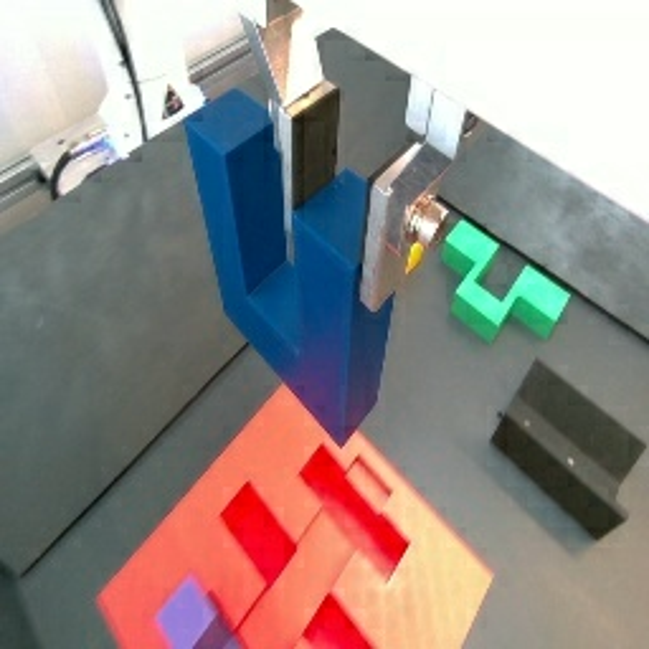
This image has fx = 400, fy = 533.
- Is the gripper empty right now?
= No, it's holding a part.
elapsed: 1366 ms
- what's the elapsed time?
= 1366 ms
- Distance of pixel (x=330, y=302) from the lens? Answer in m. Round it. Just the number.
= 0.15
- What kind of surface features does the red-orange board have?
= It has straight-edged recessed slots cut into an otherwise flat face.
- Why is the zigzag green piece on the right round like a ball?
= It isn't round, it's blocky with square corners.
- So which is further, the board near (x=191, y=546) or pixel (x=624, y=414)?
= pixel (x=624, y=414)
